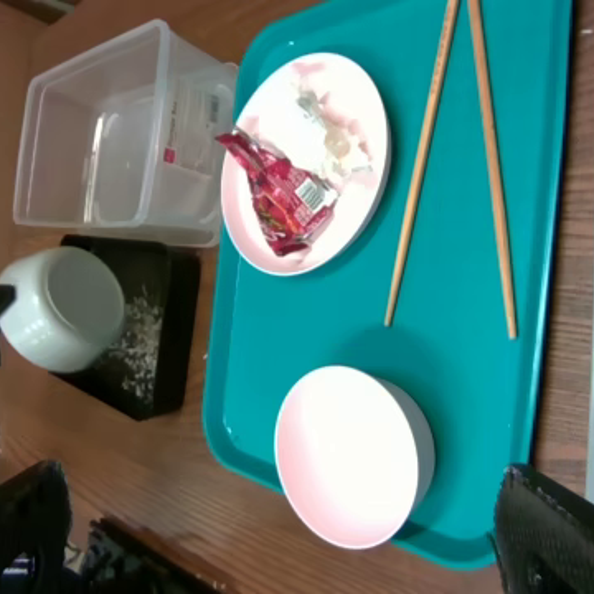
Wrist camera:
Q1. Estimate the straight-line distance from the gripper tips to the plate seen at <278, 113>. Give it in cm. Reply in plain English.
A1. The plate seen at <278, 113> lies roughly 43.7 cm from the fingertips.

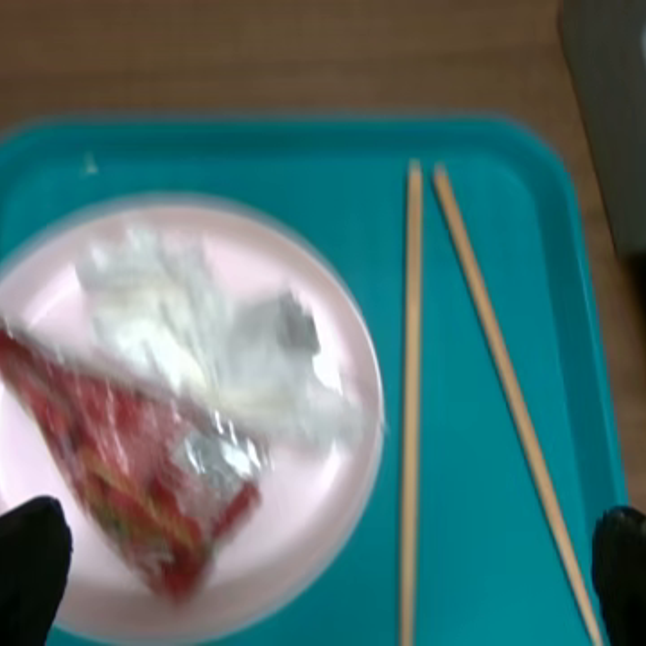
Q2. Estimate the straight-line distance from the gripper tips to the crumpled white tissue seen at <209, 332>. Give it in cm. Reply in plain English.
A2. The crumpled white tissue seen at <209, 332> lies roughly 19.3 cm from the fingertips.

